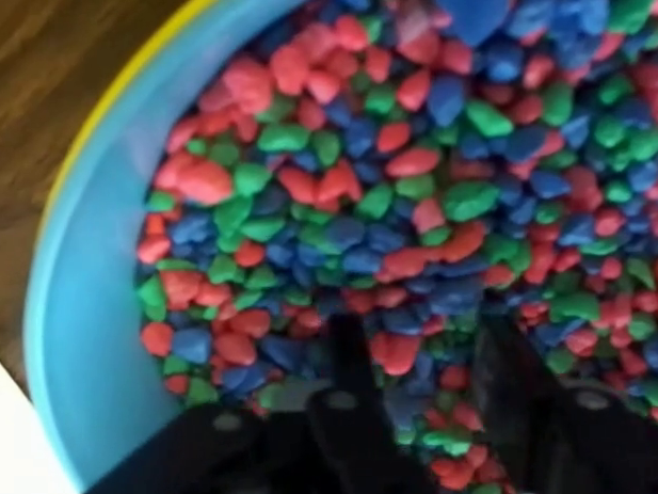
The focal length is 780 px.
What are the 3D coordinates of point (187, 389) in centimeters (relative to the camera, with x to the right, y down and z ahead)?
(-3.2, 3.3, 17.5)

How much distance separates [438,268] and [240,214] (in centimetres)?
4.1

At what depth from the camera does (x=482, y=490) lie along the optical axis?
0.198 meters

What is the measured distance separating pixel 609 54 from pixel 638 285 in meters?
0.055

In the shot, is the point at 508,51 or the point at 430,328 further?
the point at 430,328

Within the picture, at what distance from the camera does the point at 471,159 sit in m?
0.148

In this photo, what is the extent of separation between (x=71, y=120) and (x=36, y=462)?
12.5 cm

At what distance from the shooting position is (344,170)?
0.480 ft

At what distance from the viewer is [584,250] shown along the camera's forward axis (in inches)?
6.48

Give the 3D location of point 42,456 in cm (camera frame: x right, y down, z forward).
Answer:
(-9.4, 6.8, 24.7)

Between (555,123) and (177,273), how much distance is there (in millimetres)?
77

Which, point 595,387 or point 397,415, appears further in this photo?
point 397,415

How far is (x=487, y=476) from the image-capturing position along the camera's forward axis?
19.7cm

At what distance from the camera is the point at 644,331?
0.580ft

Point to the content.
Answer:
(440, 162)

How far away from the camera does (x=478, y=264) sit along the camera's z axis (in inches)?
6.28

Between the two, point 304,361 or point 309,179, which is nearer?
point 309,179

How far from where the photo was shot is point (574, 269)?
0.172 metres
